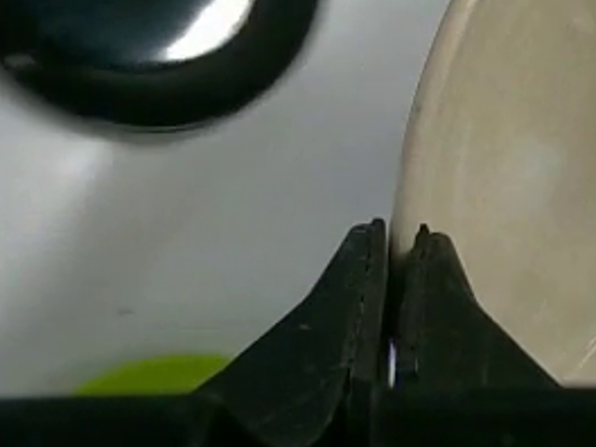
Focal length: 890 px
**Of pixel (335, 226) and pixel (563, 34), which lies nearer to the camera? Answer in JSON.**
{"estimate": "pixel (563, 34)"}

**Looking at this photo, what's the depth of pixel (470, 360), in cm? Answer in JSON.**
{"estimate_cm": 8.9}

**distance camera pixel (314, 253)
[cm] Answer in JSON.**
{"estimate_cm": 39.1}

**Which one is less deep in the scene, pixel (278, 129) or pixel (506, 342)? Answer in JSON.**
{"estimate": "pixel (506, 342)"}

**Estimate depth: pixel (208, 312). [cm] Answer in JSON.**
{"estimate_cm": 37.6}

